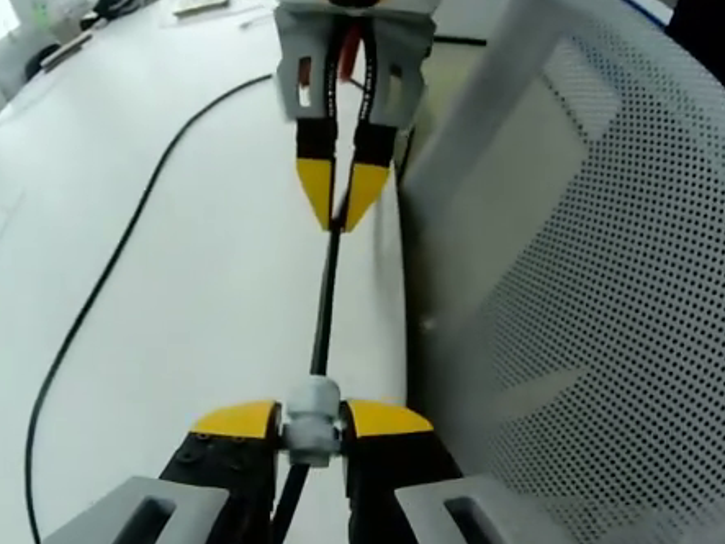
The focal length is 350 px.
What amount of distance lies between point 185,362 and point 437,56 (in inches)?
90.13

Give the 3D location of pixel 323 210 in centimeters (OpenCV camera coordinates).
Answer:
(-2.2, -3.6, 19.7)

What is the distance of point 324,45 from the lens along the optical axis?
15.0cm

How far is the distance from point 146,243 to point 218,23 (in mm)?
630

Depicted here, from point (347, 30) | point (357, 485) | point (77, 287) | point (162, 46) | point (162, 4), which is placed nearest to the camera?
point (357, 485)

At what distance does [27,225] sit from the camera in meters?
0.308

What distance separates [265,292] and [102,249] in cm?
19.8

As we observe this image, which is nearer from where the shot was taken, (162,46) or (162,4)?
(162,46)

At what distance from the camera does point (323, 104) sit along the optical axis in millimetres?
166

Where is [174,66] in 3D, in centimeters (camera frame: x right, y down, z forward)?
(-33.9, -38.3, 48.9)

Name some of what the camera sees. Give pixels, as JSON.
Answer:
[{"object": "small grey cable gland", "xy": [311, 436]}, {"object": "black cable", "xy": [328, 300]}]

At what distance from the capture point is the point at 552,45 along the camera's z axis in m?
0.157

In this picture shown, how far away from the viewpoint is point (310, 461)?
0.353ft

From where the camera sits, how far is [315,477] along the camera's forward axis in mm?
203

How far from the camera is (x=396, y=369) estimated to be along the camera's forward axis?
0.243m

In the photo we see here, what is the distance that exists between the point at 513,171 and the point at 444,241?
83 millimetres

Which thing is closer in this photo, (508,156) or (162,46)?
(508,156)

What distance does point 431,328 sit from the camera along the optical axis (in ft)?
0.861
